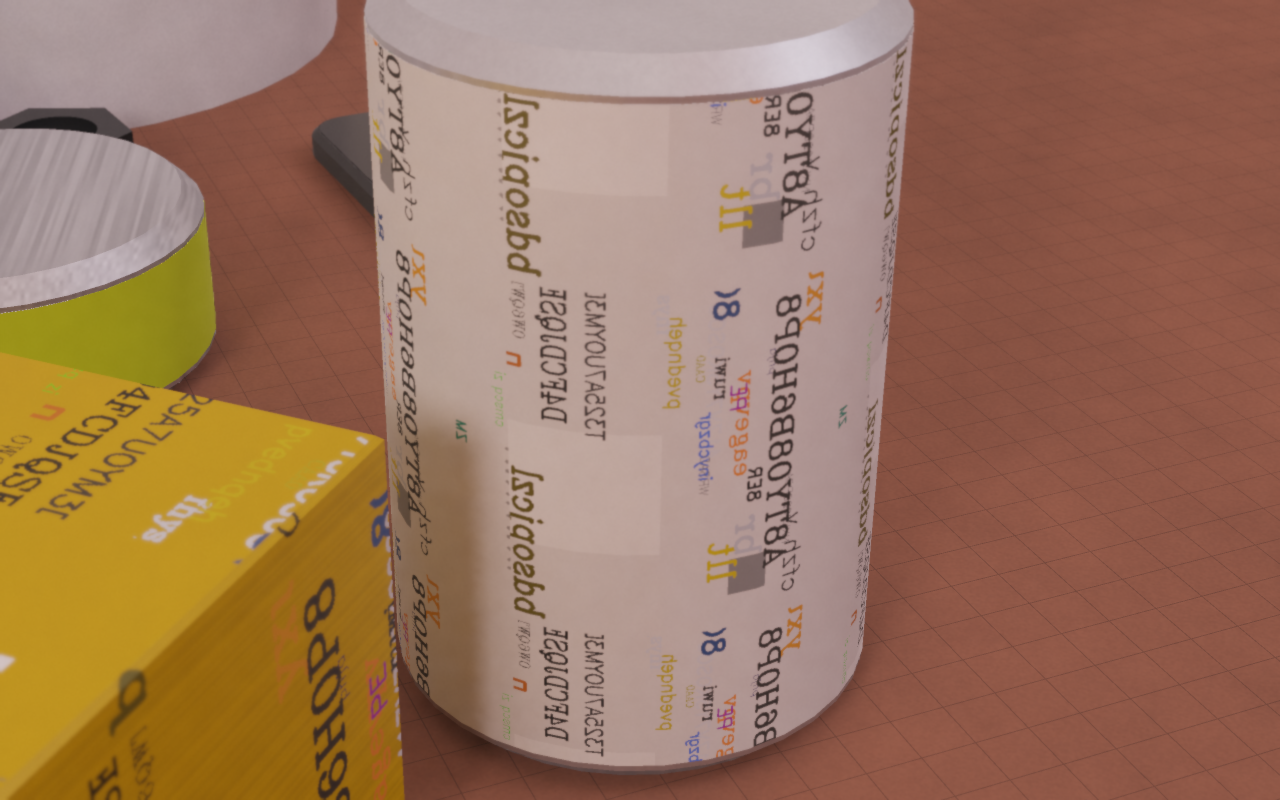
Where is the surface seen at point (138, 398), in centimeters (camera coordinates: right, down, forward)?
(-6.1, 0.0, 24.1)

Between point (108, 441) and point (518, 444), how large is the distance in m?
0.055

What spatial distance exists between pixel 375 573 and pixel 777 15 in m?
0.086

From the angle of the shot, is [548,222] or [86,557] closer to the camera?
[86,557]

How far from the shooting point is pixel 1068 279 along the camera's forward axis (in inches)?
17.40

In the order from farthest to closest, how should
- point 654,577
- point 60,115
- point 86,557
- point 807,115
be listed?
1. point 60,115
2. point 654,577
3. point 807,115
4. point 86,557

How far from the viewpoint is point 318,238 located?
45.6 cm

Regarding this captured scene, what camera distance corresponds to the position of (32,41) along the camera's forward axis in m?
0.493

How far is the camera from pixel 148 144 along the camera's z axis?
506 mm

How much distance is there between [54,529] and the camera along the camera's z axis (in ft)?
0.706

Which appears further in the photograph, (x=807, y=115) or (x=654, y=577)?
(x=654, y=577)

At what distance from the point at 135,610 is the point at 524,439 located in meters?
0.071

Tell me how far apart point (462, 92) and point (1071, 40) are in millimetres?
386

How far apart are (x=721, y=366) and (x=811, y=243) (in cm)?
1.9

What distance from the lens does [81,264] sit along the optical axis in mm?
360

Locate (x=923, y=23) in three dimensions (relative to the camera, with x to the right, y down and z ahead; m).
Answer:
(0.087, -0.115, 0.603)

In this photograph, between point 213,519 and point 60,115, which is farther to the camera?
point 60,115

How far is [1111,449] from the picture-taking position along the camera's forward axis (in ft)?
1.231

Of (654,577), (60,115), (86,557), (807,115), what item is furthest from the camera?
(60,115)

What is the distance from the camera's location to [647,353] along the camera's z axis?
0.251m

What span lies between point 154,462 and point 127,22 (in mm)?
303

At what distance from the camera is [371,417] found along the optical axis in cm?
38.2

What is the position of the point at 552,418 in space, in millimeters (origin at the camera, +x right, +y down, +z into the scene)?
(-11, 2, 258)
